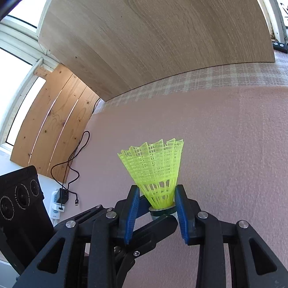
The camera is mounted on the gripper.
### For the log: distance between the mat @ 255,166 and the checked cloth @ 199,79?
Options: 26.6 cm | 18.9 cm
18.9 cm

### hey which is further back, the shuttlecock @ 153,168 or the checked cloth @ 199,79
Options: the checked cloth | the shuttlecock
the checked cloth

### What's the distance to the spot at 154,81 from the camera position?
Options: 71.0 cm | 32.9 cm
32.9 cm

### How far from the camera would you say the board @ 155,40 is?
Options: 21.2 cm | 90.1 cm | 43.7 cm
21.2 cm

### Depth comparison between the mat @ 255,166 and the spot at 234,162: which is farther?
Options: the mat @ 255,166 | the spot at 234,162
the spot at 234,162

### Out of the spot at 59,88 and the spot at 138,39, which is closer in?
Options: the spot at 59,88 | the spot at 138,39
the spot at 138,39

